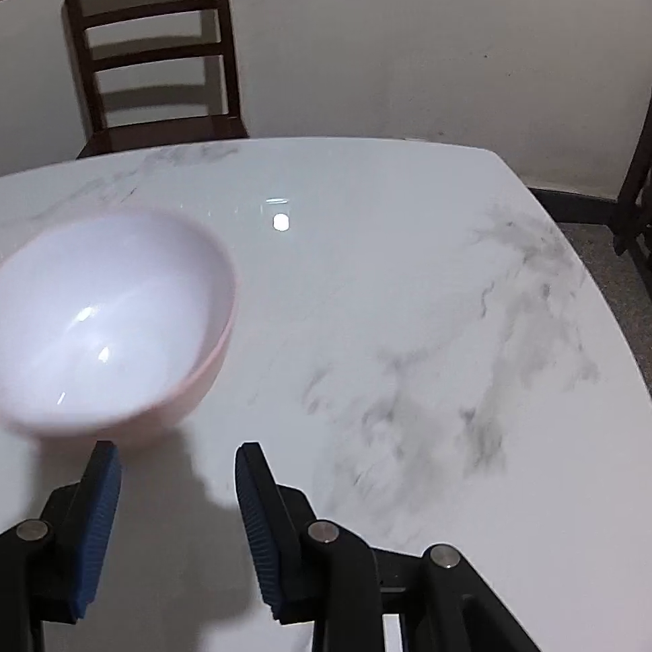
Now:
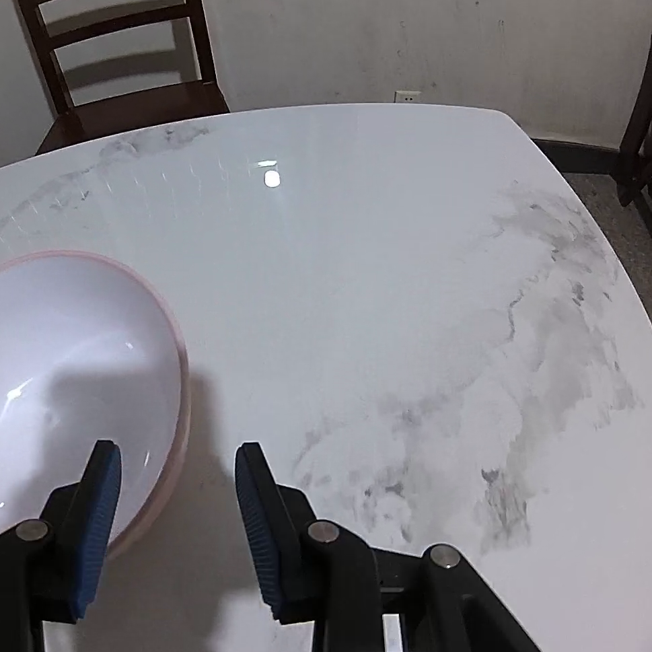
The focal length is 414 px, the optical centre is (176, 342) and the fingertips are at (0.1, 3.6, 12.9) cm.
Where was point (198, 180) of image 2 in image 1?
[227, 189]
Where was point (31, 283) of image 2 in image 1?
[103, 231]
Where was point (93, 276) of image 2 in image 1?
[156, 228]
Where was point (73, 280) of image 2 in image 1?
[141, 232]
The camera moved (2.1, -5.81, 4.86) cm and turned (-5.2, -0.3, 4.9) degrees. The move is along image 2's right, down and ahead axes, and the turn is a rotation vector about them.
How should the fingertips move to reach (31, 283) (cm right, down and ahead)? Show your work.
In image 1: (103, 231)
Lens distortion: small
With the camera's turn undone = (103, 231) rotated by (5.2, 0.3, -4.9) degrees = (92, 197)
Shift in y = 197 - 283 = -86 px
Pixels from centre = 197 - 342 = -145 px
Depth = (focal length · move down - pixels from centre · move ahead) / shift = (414 · (-5.81) - (-145) · 4.86) / (-86) = (-2405.34 - (-704.7)) / (-86) = -1700.64 / (-86) = 19.8 cm
Right of the camera ≈ -7.3 cm
Down from the camera ≈ -2.9 cm
Offset = (right, down, depth) - fingertips = (-7.3, -2.9, 19.8) - (0.1, 3.6, 12.9) = (-7.4, -6.5, 6.9) cm
Between the fingers? no
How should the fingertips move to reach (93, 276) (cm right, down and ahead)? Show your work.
In image 1: (156, 228)
Lens distortion: small
With the camera's turn undone = (156, 228) rotated by (5.2, 0.3, -4.9) degrees = (146, 189)
Shift in y = 189 - 276 = -87 px
Pixels from centre = 189 - 342 = -153 px
Depth = (focal length · move down - pixels from centre · move ahead) / shift = (414 · (-5.81) - (-153) · 4.86) / (-87) = (-2405.34 - (-743.58)) / (-87) = -1661.76 / (-87) = 19.1 cm
Right of the camera = (x - centre x) · depth / focal length = (93 - 176) · 19.1 / 414 = -3.8 cm
Down from the camera = (y - centre y) · depth / focal length = (276 - 342) · 19.1 / 414 = -3.0 cm
Offset = (right, down, depth) - fingertips = (-3.8, -3.0, 19.1) - (0.1, 3.6, 12.9) = (-3.9, -6.6, 6.2) cm
Between the fingers? no
